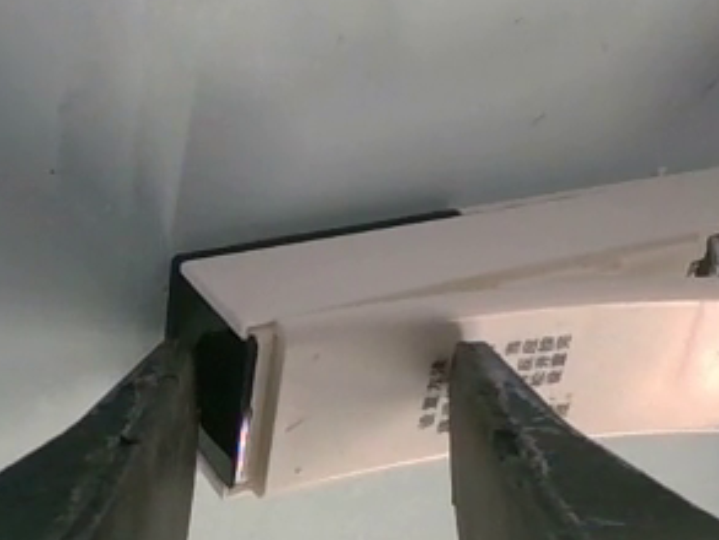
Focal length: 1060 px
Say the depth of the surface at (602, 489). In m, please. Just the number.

0.093

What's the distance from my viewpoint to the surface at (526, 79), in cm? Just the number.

17.3

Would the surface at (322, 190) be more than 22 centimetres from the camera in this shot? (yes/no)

no

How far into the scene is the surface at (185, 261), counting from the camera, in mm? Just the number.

148

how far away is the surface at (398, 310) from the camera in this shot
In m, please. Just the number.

0.143

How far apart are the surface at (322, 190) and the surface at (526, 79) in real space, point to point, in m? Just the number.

0.041

